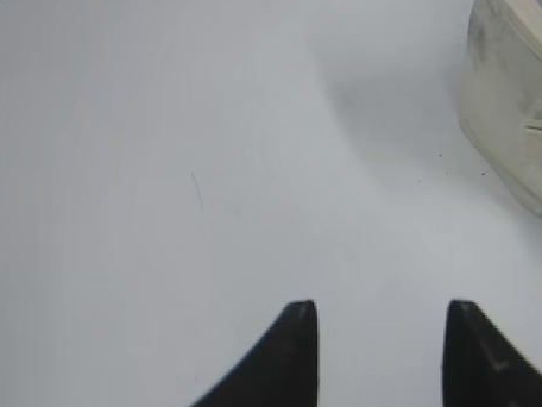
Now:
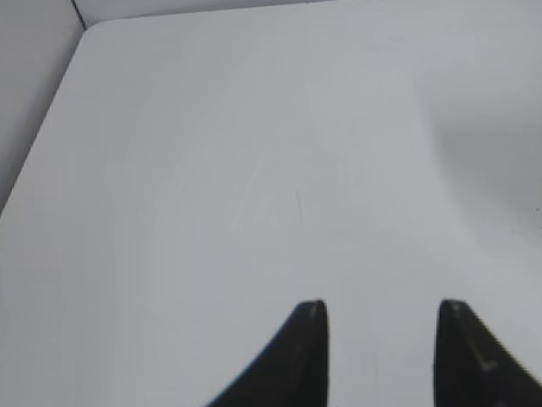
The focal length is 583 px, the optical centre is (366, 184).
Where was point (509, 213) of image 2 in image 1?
[413, 163]
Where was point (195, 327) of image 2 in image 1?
[100, 333]
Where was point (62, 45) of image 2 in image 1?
out of view
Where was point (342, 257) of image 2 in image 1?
[251, 233]
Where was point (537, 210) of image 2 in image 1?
[440, 156]
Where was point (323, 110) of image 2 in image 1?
[210, 78]
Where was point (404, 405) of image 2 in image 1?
[333, 372]
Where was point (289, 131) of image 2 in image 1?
[175, 106]
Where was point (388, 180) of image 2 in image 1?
[288, 145]
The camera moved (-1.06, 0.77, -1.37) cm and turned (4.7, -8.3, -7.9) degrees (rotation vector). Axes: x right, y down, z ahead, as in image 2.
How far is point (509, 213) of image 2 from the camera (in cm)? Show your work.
In image 1: (413, 163)
Lens distortion: small
Corrected for the turn = (413, 163) rotated by (-4.7, 8.3, 7.9) degrees = (499, 224)
Disparity in y = 224 - 213 = 11 px
Pixels from centre = 224 - 184 = 40 px
Depth = (focal length × move down - pixels from centre × move ahead) / disparity = (583 × 0.77 - 40 × (-1.37)) / 11 = (448.91 - (-54.8)) / 11 = 503.71 / 11 = 45.8 cm
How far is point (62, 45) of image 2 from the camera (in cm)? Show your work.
In image 1: out of view, so can't triangulate
Depth ≈ 66.6 cm
